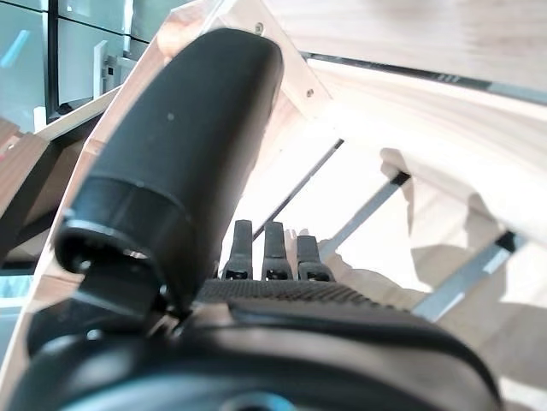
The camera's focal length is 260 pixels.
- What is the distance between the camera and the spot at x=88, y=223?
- About 4.8 centimetres
